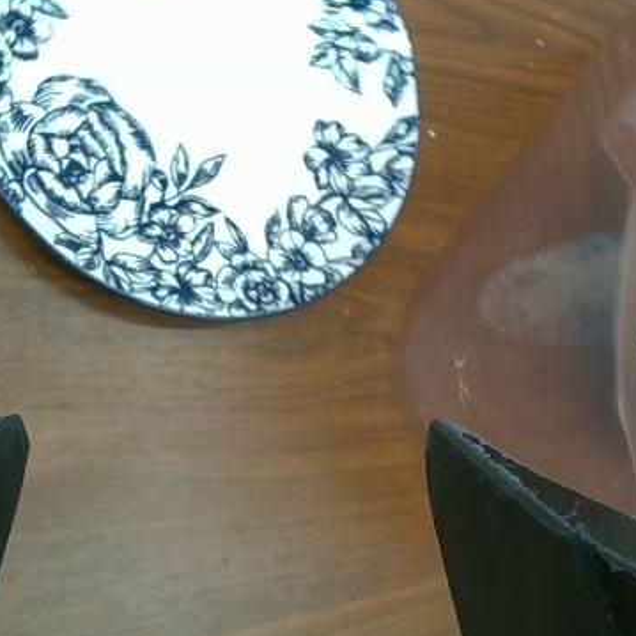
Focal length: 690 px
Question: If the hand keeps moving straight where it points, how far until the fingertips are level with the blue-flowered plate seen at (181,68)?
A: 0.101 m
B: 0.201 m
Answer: B: 0.201 m

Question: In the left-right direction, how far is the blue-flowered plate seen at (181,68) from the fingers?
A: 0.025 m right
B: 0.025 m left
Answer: B: 0.025 m left

